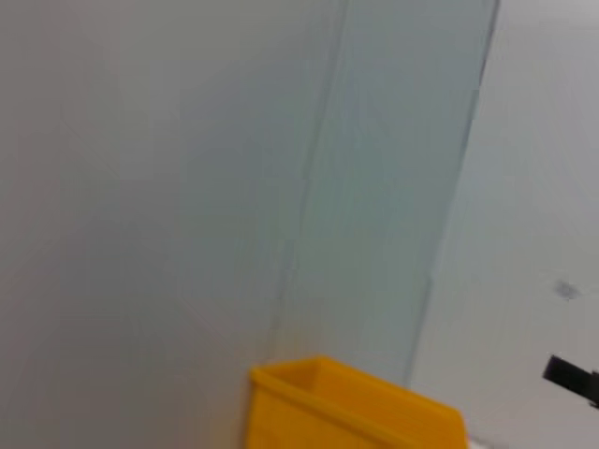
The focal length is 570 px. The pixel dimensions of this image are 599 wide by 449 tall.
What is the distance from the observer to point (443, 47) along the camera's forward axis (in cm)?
80.1

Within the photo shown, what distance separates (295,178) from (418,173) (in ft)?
0.941

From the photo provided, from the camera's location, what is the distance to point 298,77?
571 millimetres

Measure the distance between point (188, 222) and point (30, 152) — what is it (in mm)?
150

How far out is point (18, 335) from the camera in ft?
1.281

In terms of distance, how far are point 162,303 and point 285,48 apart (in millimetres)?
267

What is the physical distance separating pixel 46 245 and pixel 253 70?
240 millimetres

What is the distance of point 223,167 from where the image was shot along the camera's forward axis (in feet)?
1.677

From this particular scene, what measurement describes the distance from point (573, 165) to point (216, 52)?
1.947 ft

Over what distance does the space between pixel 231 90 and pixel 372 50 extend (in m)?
0.235

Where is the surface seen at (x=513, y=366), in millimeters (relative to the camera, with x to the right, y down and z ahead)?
(329, 209, 860)

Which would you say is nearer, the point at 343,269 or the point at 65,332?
the point at 65,332

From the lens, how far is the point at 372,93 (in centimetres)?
68.2

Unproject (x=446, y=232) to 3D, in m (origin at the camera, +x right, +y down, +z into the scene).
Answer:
(0.250, 0.009, 0.930)

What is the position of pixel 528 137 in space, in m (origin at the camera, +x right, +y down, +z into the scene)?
(0.358, -0.136, 0.875)

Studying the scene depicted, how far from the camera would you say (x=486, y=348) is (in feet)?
2.899

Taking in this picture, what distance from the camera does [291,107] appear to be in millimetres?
571

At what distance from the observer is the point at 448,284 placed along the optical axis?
0.923 metres

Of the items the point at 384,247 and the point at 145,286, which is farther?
the point at 384,247

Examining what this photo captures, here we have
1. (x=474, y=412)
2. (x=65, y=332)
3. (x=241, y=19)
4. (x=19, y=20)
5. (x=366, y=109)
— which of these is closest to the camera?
(x=19, y=20)

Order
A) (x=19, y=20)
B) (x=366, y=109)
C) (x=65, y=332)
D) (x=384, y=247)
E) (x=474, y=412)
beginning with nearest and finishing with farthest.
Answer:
(x=19, y=20), (x=65, y=332), (x=366, y=109), (x=384, y=247), (x=474, y=412)

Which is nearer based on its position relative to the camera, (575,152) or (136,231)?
(136,231)

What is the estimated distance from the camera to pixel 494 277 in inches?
34.82
